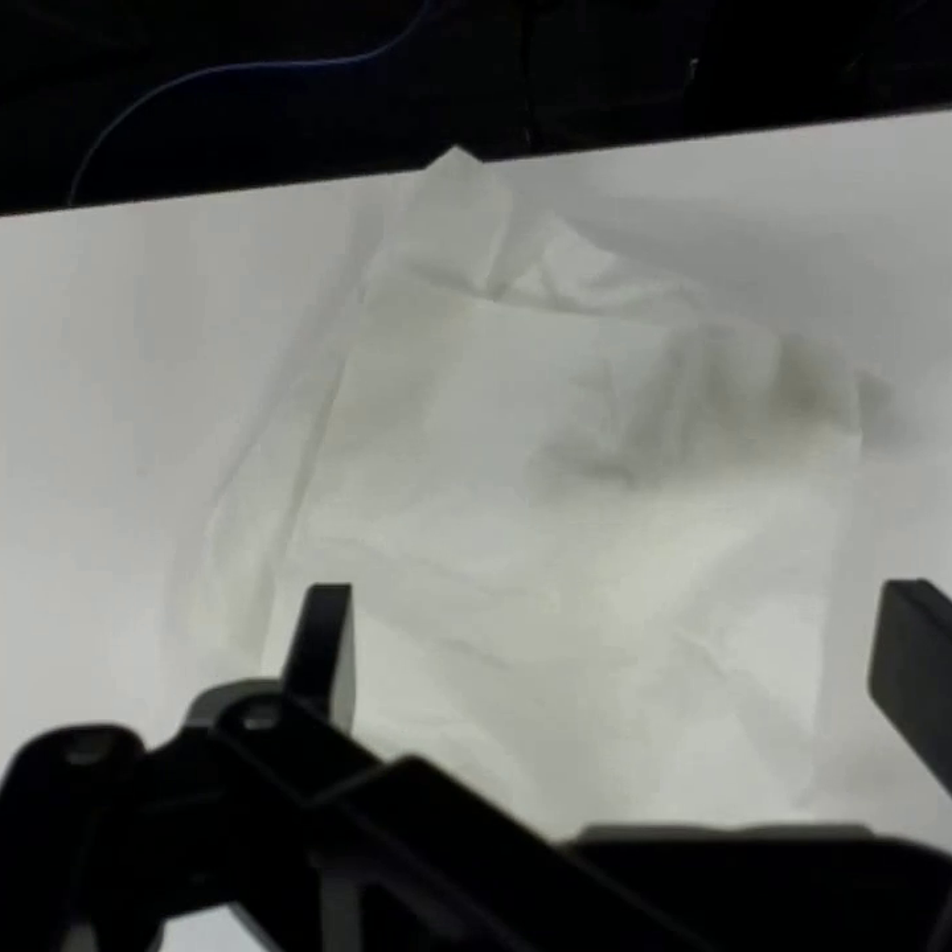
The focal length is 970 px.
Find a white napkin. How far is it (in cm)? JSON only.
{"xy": [555, 458], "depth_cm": 21.4}
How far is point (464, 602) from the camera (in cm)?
21.5
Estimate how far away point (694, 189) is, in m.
0.213
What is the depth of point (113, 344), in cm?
22.9
